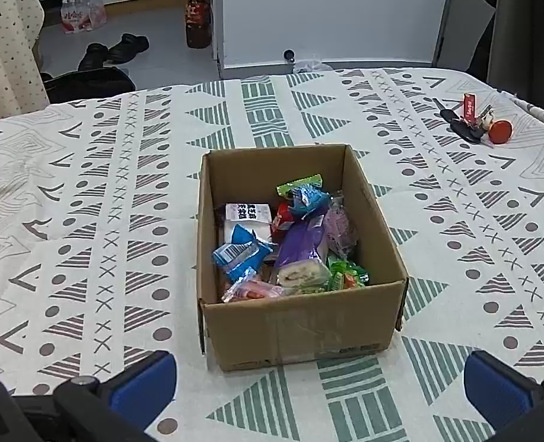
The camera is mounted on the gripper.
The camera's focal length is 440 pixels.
Q: distance between the patterned bedspread seen at (534, 233) and the mixed wrapped snacks seen at (291, 242)? In millimeters, please.
306

distance from camera to the spot at pixel (120, 53)? In millimeters, please.
1848

Between the mixed wrapped snacks seen at (291, 242) and the cap seen at (500, 130), which is further from where the shot was taken?
cap

Distance of the patterned bedspread seen at (534, 233) from the lens? In millimeters, please.
471

What's the camera's distance to the open brown cardboard box seen at (300, 322)? In millimeters, please.
309

Give me the depth of the spot at pixel (303, 181). In millimeters, please.
459

between the spot at pixel (221, 66) and the spot at pixel (132, 120) which is further from camera
spot at pixel (221, 66)

What's the z-distance of the spot at pixel (103, 94) from the camera? In millimeters, please.
1195

